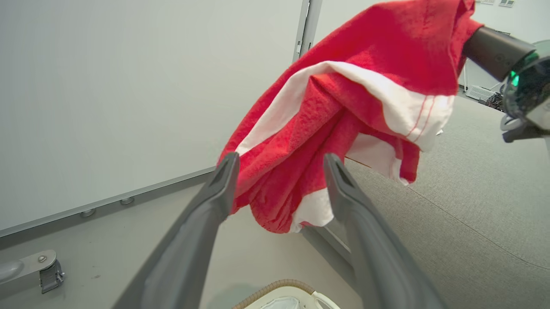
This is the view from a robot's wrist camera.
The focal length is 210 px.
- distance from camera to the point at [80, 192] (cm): 50.3
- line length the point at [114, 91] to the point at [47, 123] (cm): 14.2
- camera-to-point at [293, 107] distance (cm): 18.0
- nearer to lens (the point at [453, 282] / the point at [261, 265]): point at [453, 282]
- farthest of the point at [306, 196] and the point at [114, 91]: point at [114, 91]
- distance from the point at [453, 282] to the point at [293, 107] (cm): 42.1
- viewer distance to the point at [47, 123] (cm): 39.7
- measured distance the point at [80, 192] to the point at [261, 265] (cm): 50.2
